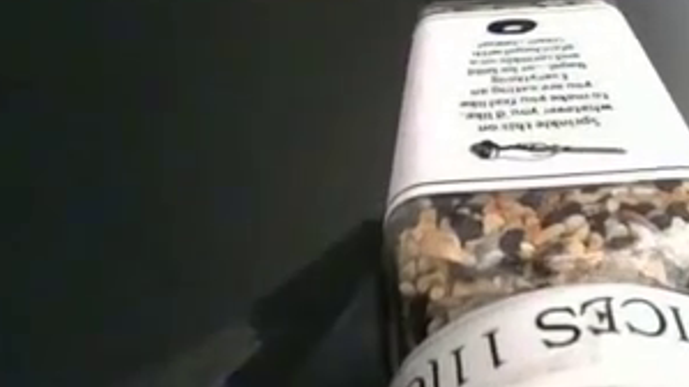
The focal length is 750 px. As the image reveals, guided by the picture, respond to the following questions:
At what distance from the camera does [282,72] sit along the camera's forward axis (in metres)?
0.187

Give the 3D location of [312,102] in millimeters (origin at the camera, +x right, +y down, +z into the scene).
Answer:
(-7, -23, 189)

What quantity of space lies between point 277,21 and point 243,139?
0.107 feet

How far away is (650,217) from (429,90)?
4.2 cm

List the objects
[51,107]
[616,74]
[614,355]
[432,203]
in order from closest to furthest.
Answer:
1. [614,355]
2. [432,203]
3. [616,74]
4. [51,107]

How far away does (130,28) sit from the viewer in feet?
0.628

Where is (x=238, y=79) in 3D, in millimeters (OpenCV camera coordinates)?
(-25, -28, 191)

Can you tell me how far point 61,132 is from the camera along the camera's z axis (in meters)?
0.209

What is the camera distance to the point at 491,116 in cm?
9.7

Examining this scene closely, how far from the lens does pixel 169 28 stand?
189mm

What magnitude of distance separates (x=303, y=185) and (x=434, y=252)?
0.121m

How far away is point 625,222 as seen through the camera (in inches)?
2.99

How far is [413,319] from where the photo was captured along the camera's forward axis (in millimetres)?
81

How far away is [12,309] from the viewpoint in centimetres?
23.8

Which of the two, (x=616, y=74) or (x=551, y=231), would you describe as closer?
(x=551, y=231)

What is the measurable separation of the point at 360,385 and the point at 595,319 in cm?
3.2

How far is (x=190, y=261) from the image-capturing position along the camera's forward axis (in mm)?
217

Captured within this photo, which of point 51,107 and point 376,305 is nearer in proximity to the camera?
point 376,305

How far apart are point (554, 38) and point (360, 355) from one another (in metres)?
0.063

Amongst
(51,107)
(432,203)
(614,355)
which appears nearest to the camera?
(614,355)

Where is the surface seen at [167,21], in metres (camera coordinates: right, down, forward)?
(-0.042, -0.042, 0.189)
